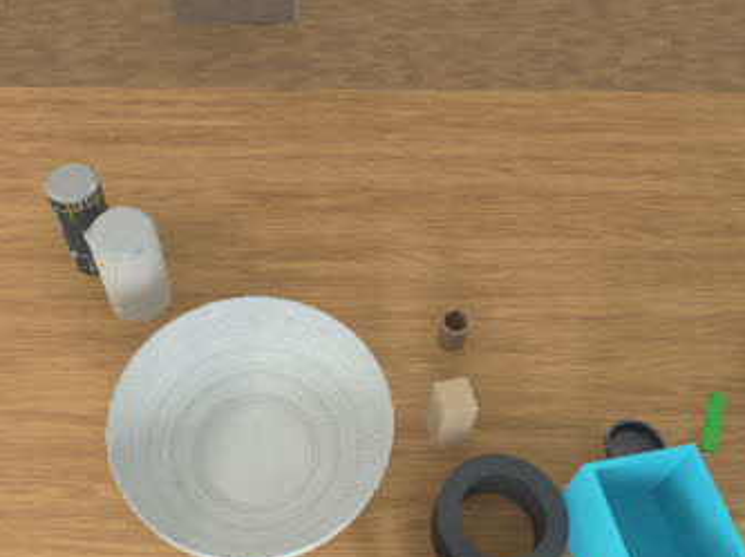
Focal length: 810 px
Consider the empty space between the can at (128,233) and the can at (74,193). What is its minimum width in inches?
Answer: 0.7
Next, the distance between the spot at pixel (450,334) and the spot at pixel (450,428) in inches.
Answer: 4.2
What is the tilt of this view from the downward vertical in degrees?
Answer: 35
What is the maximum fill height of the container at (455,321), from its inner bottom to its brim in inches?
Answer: 1.5
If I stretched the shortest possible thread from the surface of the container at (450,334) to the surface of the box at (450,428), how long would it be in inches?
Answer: 2.7
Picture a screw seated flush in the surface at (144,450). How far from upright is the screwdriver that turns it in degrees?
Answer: 44
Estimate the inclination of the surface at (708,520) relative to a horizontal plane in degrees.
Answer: 90
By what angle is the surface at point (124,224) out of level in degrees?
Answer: 0
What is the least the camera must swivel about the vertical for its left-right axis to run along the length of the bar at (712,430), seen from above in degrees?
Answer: 69
